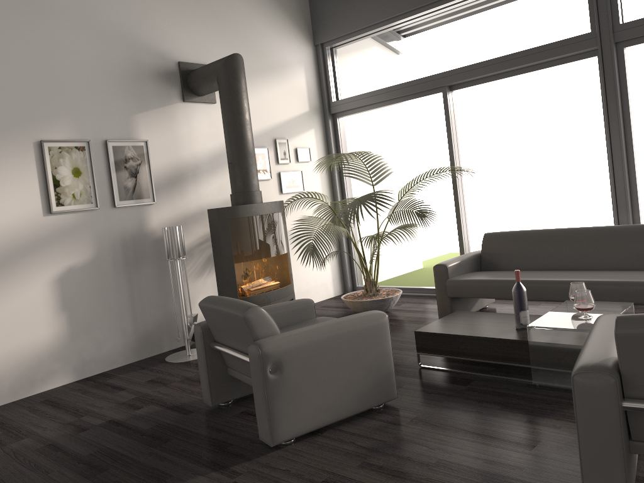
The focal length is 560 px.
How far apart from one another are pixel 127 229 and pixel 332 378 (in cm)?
271

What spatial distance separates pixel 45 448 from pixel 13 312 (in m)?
1.38

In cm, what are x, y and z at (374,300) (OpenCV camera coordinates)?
(50, 78, 535)

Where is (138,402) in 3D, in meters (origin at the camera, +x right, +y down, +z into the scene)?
(-1.23, 1.23, 3.74)

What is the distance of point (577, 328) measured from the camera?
3027 millimetres

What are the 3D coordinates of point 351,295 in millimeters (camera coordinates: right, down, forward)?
(299, 776, 5690)

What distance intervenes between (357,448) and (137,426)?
56.2 inches

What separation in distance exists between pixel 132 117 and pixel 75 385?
229cm

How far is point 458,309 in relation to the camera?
15.8 feet

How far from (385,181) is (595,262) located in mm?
3628

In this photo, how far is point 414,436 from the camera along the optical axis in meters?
2.74

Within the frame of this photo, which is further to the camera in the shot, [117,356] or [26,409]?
[117,356]

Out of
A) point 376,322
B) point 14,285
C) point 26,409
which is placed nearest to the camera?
point 376,322

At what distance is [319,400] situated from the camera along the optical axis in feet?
9.45

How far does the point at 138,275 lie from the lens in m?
4.91

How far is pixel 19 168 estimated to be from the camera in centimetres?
424

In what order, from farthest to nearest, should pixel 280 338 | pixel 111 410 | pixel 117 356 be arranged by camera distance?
pixel 117 356 > pixel 111 410 > pixel 280 338

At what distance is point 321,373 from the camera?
289cm

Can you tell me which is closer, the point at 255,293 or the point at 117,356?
the point at 117,356

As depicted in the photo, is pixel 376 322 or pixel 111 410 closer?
pixel 376 322

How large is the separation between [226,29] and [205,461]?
443 centimetres

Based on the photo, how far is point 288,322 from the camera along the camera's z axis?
371 cm

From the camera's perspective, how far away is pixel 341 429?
293 cm
